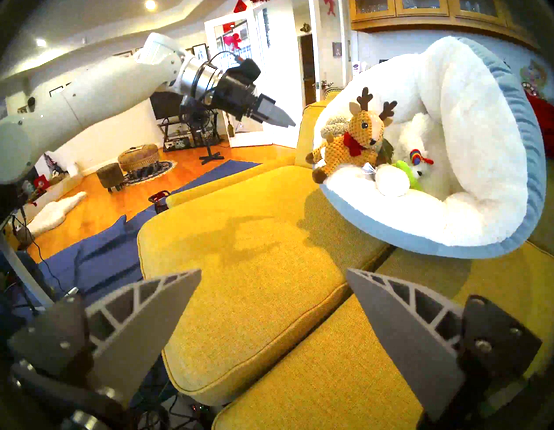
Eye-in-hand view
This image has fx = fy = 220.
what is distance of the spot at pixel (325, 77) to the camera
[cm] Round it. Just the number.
164
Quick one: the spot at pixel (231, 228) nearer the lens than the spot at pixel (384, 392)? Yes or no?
No.
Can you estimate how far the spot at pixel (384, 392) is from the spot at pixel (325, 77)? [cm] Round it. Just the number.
196
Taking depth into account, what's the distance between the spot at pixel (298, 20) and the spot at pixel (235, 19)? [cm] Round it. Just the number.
99
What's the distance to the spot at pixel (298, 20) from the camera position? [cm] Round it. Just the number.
290
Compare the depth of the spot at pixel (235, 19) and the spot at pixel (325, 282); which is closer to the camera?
spot at pixel (325, 282)
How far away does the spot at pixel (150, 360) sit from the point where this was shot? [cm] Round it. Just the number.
7
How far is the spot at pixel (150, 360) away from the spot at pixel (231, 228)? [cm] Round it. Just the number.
47
